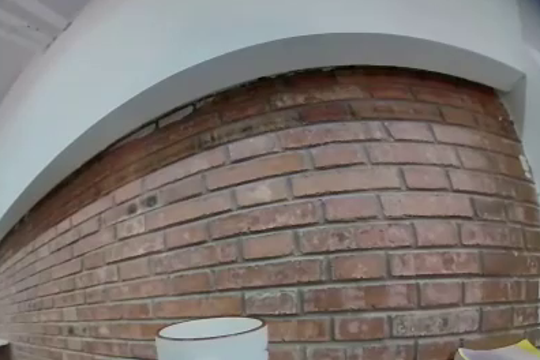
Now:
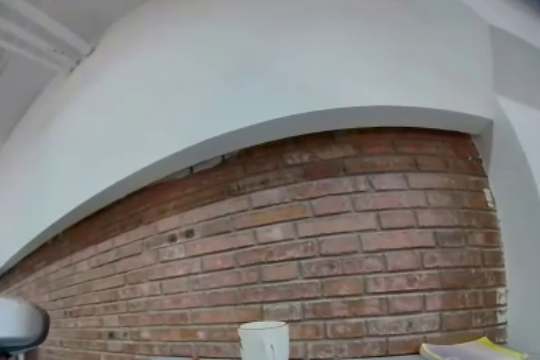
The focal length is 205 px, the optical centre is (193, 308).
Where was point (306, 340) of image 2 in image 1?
[304, 342]
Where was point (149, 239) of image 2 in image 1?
[107, 213]
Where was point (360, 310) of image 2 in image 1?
[381, 300]
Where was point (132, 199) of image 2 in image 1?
[92, 169]
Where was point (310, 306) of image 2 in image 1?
[311, 293]
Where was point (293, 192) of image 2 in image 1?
[285, 140]
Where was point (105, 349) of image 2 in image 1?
[66, 347]
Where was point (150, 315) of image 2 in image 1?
[108, 307]
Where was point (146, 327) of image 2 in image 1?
[104, 322]
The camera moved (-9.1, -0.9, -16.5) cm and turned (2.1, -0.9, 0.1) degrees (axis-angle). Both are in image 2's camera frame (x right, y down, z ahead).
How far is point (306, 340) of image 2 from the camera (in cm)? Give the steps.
Same point in image 1: (304, 342)
Lens distortion: too large to triangulate
Depth ≈ 54.2 cm
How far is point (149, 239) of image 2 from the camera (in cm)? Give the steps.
Same point in image 1: (107, 213)
Lens distortion: too large to triangulate
Depth ≈ 76.5 cm
